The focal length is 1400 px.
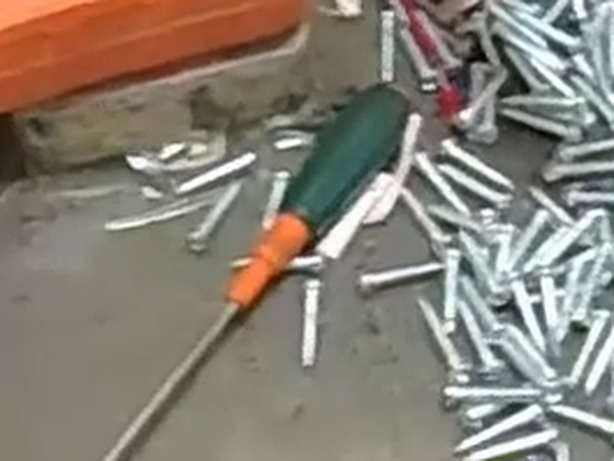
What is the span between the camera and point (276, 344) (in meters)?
0.336

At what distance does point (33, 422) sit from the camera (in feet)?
1.063

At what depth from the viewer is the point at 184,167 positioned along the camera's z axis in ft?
1.182

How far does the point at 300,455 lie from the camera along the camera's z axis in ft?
1.057

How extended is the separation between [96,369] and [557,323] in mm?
110

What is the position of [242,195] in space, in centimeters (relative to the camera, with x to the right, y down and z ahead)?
(-1.7, -0.9, 35.8)

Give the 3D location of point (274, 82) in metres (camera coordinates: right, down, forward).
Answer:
(-0.008, -0.038, 0.359)

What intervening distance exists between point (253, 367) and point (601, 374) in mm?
82

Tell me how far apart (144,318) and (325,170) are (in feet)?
0.189

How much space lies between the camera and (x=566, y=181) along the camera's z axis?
0.362m

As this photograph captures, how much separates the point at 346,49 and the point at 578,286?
9.7 cm

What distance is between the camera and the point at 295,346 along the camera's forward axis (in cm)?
33.6

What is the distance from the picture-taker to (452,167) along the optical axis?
14.31 inches

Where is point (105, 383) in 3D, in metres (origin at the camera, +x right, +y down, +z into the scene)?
(-0.047, 0.036, 0.330)

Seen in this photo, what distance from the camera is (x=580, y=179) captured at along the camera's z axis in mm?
363

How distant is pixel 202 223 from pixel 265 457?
6.3 cm

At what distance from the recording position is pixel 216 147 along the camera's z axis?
0.362 meters

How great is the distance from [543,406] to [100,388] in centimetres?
10.3
